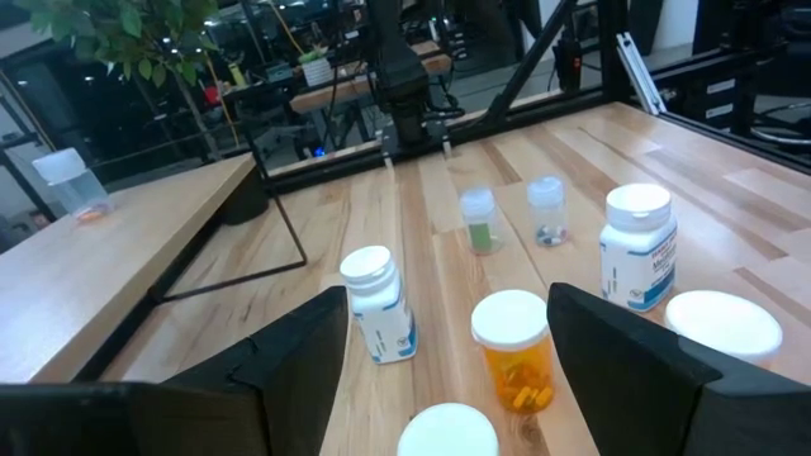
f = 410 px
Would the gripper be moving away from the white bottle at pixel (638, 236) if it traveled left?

Yes

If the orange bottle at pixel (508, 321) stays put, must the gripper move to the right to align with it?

Yes

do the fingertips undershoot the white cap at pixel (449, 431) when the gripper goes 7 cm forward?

No

